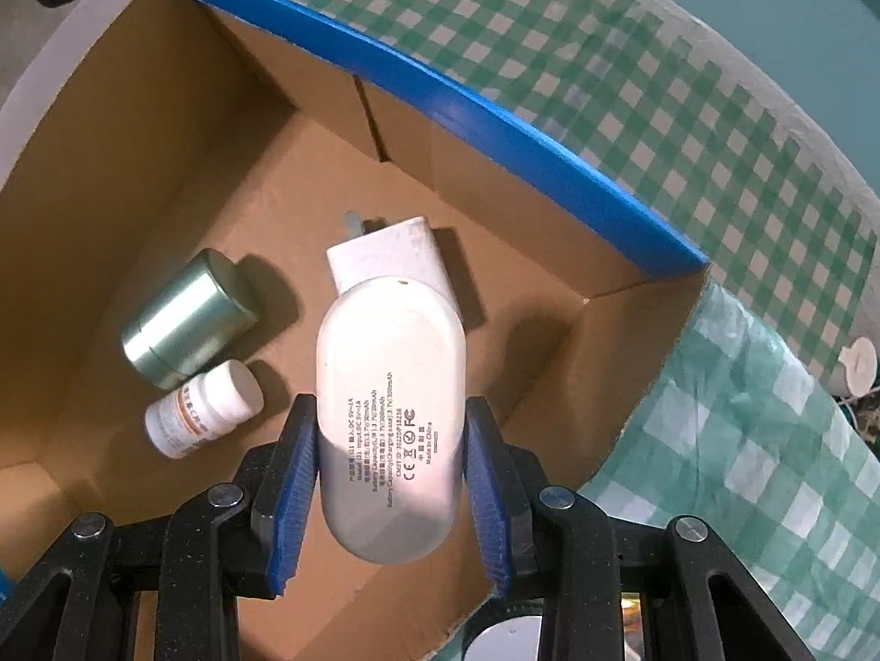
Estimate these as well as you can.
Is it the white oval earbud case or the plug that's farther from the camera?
The plug
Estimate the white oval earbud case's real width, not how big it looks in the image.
3.4 centimetres
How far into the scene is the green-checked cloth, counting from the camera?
54.6 centimetres
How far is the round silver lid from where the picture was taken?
17.2 centimetres
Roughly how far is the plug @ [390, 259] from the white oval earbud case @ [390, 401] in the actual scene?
10.4 centimetres
